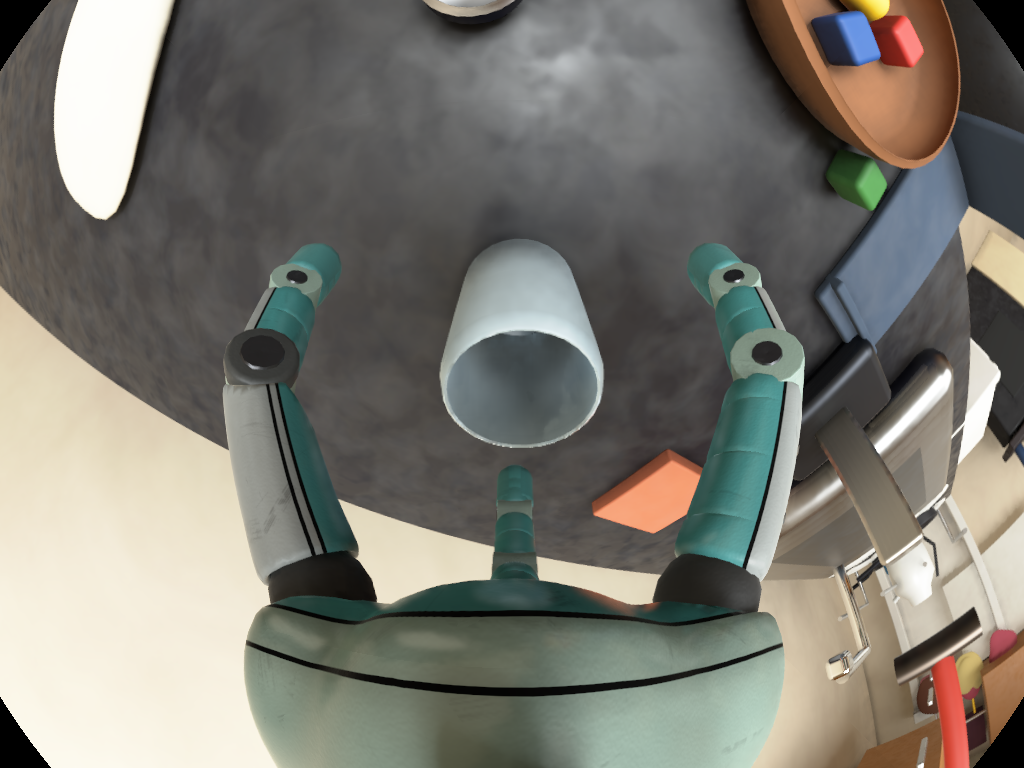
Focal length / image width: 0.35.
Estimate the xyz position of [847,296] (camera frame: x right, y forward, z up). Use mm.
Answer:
(256, 186, 67)

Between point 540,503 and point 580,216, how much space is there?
294mm

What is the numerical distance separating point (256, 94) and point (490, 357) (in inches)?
8.87

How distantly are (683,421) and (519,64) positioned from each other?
0.295 metres

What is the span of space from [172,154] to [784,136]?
1.339 feet

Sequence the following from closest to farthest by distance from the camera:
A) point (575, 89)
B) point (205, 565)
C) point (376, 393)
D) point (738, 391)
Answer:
1. point (738, 391)
2. point (575, 89)
3. point (376, 393)
4. point (205, 565)

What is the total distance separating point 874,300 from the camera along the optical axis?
19.2cm

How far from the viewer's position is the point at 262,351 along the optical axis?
0.213ft

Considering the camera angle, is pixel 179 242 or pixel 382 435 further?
pixel 382 435

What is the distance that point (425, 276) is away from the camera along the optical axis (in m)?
0.214

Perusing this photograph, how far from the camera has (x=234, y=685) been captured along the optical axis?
28.2cm

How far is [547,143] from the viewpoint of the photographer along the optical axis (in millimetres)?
162

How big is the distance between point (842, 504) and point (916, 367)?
0.201 meters

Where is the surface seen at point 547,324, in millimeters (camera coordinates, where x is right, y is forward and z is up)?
(12, 124, 21)

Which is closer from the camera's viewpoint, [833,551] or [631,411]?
[631,411]

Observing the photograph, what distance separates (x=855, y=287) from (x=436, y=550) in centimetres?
74.4

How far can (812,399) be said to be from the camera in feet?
0.807

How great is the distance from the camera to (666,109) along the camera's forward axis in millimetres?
144

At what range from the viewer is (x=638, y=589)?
0.815 meters

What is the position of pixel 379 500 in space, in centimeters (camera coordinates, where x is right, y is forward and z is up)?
(-15.2, 38.1, -13.4)

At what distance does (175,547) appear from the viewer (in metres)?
0.364

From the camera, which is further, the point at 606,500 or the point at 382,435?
the point at 606,500

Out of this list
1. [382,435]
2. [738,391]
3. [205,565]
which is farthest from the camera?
[205,565]
